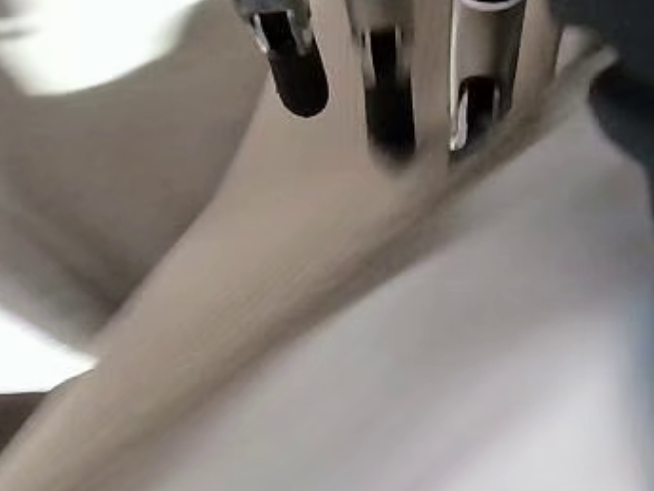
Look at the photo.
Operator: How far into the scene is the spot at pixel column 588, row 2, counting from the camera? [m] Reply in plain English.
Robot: The spot at pixel column 588, row 2 has a depth from the camera of 0.066 m.
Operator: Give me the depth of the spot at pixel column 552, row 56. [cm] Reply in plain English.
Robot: Relative to the camera, the spot at pixel column 552, row 56 sits at a depth of 16.0 cm.
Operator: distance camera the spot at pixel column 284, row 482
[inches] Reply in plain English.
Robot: From where the picture was taken, the spot at pixel column 284, row 482 is about 4.6 in away.
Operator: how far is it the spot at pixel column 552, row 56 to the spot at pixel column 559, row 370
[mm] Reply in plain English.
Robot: distance from the spot at pixel column 552, row 56 to the spot at pixel column 559, row 370 is roughly 95 mm
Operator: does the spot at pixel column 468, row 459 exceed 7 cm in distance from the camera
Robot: Yep
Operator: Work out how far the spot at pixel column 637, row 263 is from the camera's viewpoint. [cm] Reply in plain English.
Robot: The range from the camera to the spot at pixel column 637, row 263 is 10.8 cm.
